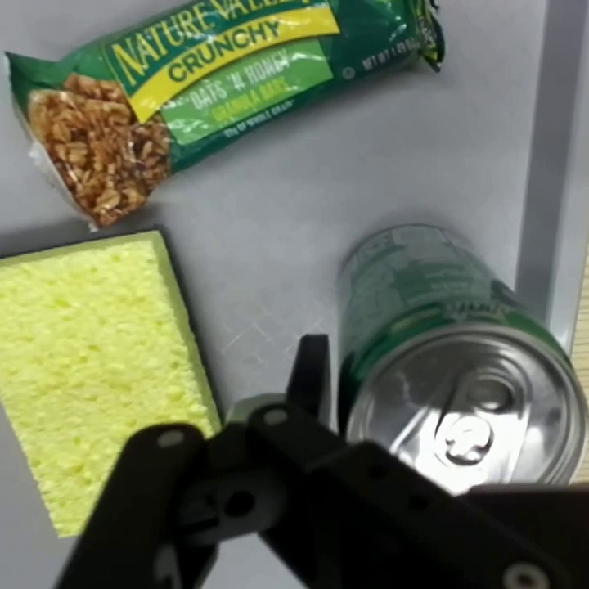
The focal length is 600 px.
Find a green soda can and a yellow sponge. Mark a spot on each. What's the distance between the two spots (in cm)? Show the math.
Green soda can: pixel (462, 368), depth ≈ 12.8 cm
Yellow sponge: pixel (86, 361), depth ≈ 21.0 cm
Offset in the image plane ≈ 12.1 cm
Depth offset = 21.0 - 12.8 = 8.2 cm
Total distance = sqrt(offset in the image plane^2 + depth offset^2) = sqrt(12.1^2 + 8.2^2) = 14.6 cm
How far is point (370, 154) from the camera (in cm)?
21.2
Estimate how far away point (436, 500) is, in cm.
8.3
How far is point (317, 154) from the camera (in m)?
0.211
